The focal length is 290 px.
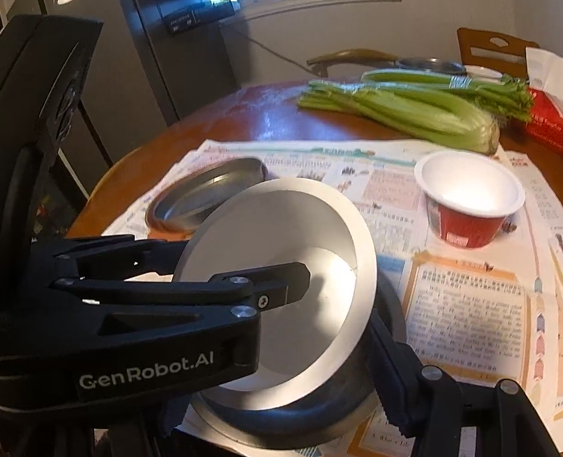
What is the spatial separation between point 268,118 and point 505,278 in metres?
0.51

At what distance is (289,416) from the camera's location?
125 mm

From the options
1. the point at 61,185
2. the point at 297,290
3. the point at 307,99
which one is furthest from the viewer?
the point at 61,185

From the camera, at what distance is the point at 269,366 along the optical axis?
13.0cm

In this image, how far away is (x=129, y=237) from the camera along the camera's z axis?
0.520 feet

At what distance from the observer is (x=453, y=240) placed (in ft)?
0.72

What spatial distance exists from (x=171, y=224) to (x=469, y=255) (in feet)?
0.92

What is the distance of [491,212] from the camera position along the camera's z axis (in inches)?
6.88

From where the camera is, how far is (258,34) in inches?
48.45

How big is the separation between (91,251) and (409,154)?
36.7cm

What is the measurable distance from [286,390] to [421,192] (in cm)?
26.9

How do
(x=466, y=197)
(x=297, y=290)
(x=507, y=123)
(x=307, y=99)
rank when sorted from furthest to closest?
1. (x=307, y=99)
2. (x=507, y=123)
3. (x=466, y=197)
4. (x=297, y=290)

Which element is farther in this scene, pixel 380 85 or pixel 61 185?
pixel 61 185

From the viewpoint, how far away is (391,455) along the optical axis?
0.12 m

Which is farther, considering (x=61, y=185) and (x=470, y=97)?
(x=61, y=185)

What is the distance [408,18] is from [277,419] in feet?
4.95

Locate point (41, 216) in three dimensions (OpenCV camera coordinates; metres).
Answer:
(-1.509, -0.098, 1.322)

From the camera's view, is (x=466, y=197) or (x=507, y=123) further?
(x=507, y=123)

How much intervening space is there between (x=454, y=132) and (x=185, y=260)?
1.198 ft

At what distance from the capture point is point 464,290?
0.19 metres

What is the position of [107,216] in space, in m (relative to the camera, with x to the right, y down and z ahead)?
(-0.293, -0.023, 0.416)

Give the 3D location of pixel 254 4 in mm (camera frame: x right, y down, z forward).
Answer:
(-141, -1136, 1112)

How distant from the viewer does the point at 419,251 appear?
0.754 ft
